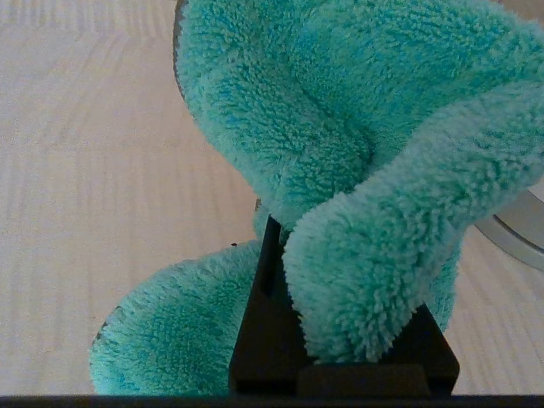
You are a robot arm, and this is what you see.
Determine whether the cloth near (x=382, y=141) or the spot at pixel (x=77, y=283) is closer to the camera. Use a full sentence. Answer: For the cloth near (x=382, y=141) versus the spot at pixel (x=77, y=283), closer to the camera is the cloth near (x=382, y=141).
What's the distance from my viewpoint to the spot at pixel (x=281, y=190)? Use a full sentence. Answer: From the look of it, the spot at pixel (x=281, y=190) is 10cm from the camera.
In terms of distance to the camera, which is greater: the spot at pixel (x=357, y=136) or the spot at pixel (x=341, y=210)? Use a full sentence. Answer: For the spot at pixel (x=357, y=136) versus the spot at pixel (x=341, y=210), the deeper object is the spot at pixel (x=357, y=136).
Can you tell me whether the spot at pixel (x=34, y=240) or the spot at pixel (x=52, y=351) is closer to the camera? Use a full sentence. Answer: Of the spot at pixel (x=34, y=240) and the spot at pixel (x=52, y=351), nearest the camera position is the spot at pixel (x=52, y=351).
